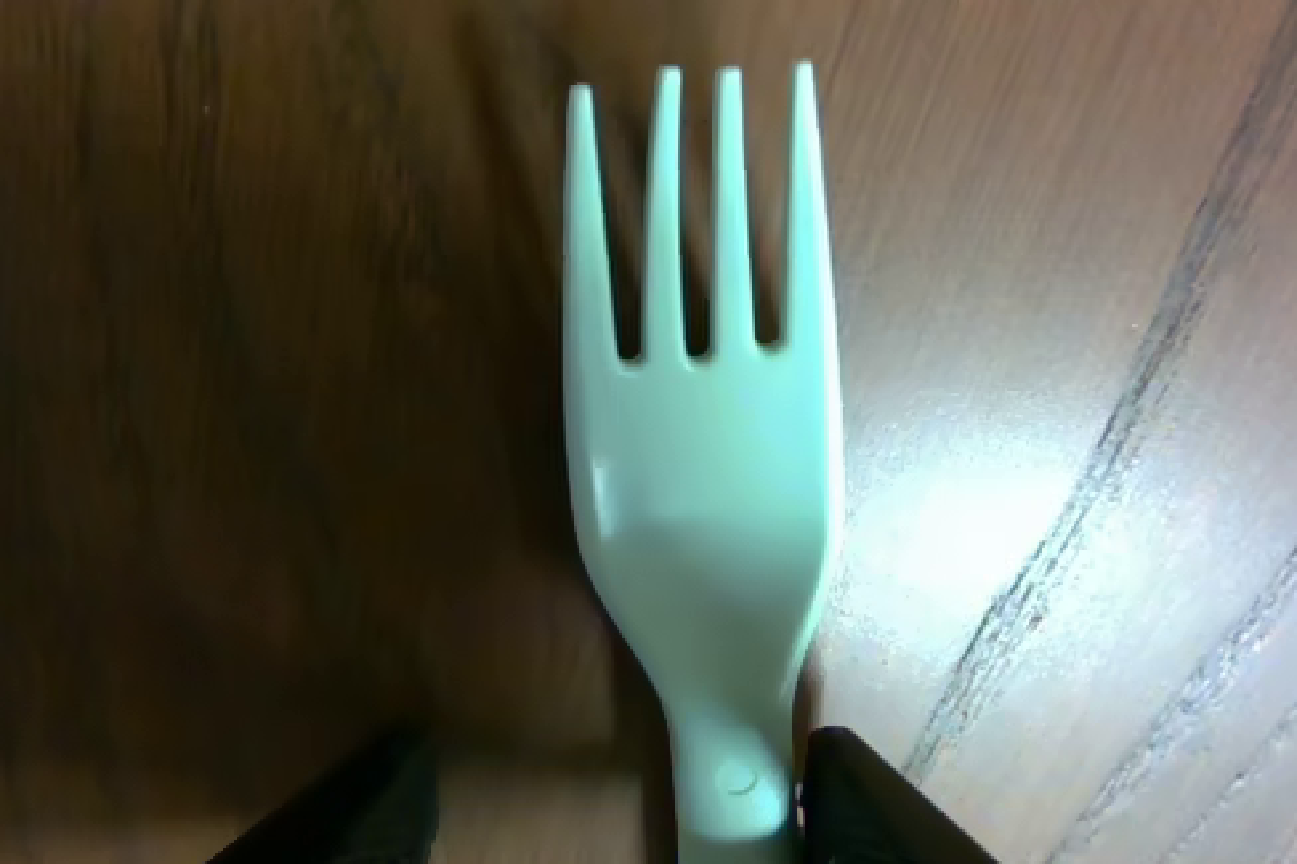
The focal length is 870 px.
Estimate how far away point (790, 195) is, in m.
0.074
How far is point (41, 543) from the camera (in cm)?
8.4
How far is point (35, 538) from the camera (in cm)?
8.4
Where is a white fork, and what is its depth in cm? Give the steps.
Location: (700, 479)
Edges: (575, 516), (841, 508)
Apparent size = √((841 − 575)² + (516 − 508)²) = 266 px
True size ≈ 2.5 cm
Depth = focal length × true size / apparent size = 870 × 2.5 / 266 = 8.2 cm
